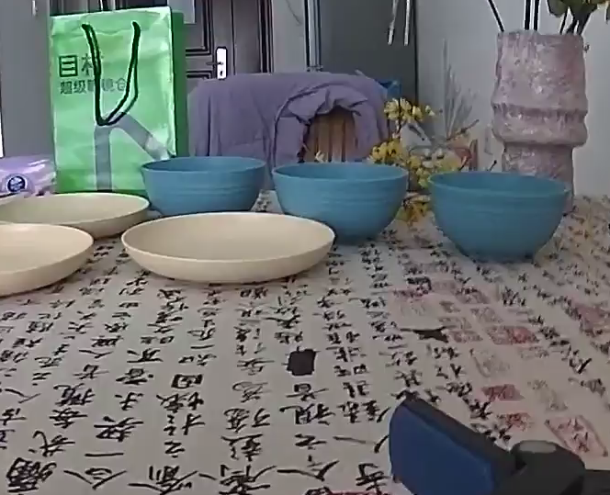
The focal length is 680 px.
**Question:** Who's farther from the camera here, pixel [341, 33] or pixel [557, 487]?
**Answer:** Pixel [341, 33].

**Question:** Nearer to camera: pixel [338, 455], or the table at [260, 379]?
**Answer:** Pixel [338, 455].

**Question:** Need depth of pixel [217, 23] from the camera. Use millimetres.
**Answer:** 5095 millimetres.

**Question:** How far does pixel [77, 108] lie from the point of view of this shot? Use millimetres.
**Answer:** 880 millimetres.

